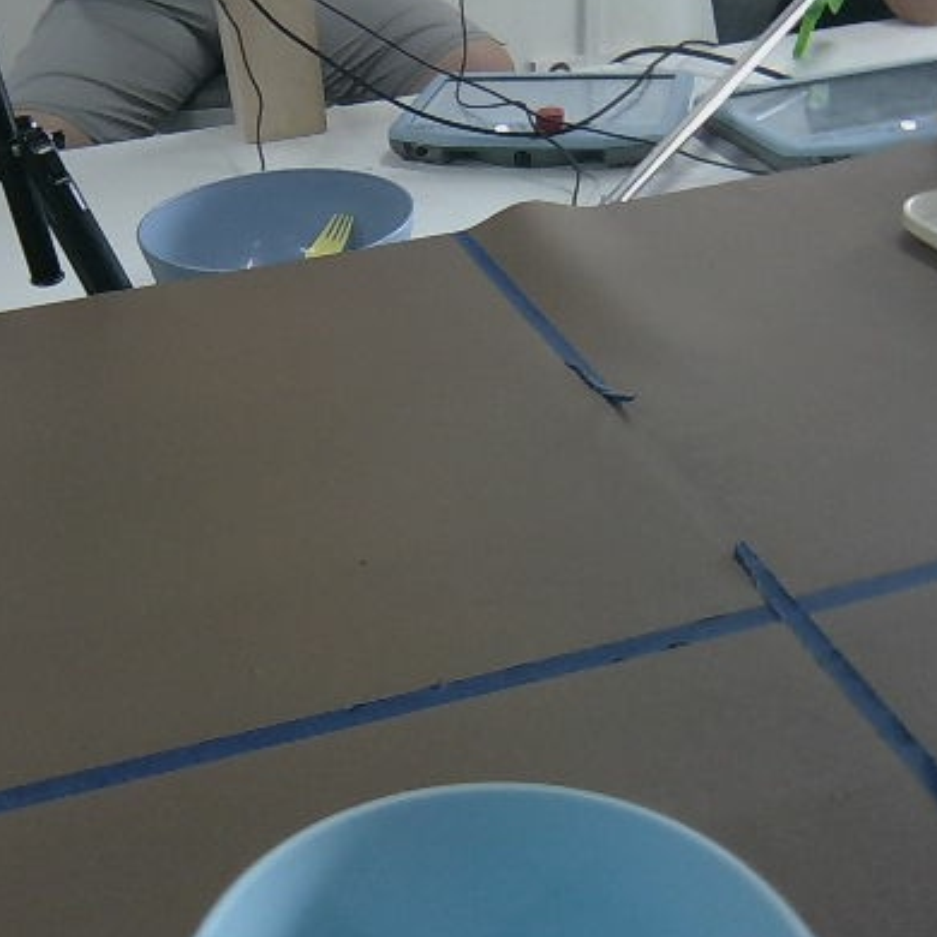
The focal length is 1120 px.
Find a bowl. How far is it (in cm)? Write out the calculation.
Position in the image: (248, 219)
Opposite edges: (140, 240), (408, 193)
Size in pixels = √((408 - 140)² + (240 - 193)²) = 272 px
Actual size ≈ 19.3 cm
Distance = focal length · actual size / size in pixels = 1120 · 19.3 / 272 = 79.5 cm
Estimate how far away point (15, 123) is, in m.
0.683
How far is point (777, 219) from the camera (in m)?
0.700
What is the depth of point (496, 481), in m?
0.490
